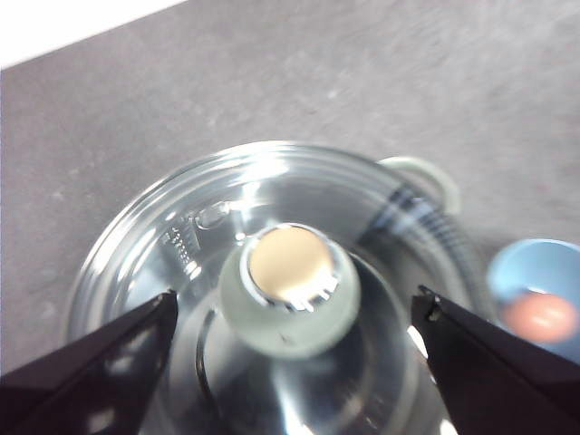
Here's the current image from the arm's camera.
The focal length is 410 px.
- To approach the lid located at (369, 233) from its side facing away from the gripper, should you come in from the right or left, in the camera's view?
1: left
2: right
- 2: right
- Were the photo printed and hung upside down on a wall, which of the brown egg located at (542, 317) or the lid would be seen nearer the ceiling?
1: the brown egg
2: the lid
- 1: the brown egg
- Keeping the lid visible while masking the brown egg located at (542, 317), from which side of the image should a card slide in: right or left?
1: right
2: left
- 1: right
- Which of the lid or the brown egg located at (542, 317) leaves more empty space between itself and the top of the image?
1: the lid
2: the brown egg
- 2: the brown egg
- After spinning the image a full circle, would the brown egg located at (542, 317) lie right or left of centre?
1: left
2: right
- 2: right
